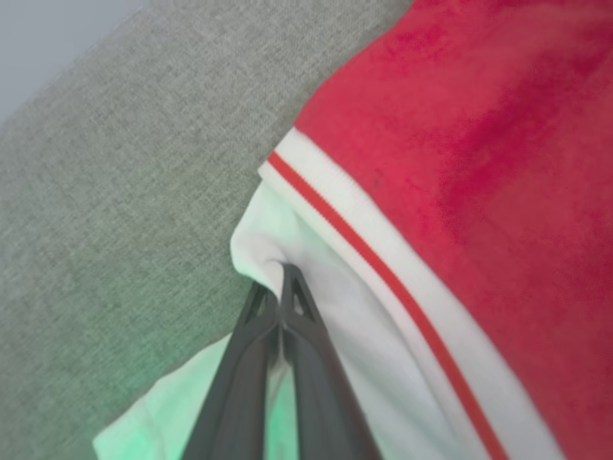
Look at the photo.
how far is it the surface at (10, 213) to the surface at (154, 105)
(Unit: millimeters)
About 64 millimeters

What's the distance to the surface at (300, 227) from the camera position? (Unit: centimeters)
About 9.9 centimeters

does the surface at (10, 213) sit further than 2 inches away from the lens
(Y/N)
Y

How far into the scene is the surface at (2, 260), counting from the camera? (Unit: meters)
About 0.098 meters

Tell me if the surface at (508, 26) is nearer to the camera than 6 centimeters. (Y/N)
N

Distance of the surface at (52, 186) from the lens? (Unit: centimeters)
About 10.2 centimeters

